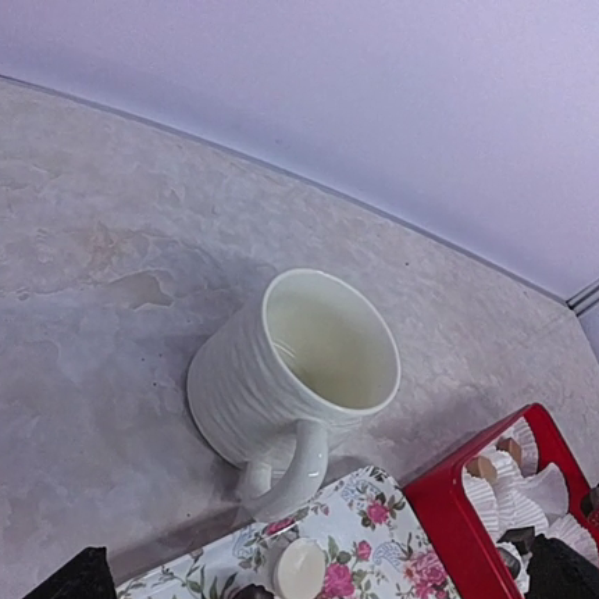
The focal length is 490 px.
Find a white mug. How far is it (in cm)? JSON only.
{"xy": [275, 371], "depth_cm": 22.5}
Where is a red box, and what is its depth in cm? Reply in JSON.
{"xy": [463, 545], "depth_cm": 28.8}
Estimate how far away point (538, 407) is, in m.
0.41
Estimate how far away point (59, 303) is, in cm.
26.0
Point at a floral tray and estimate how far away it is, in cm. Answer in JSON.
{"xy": [384, 566], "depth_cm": 29.0}
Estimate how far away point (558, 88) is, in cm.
46.8
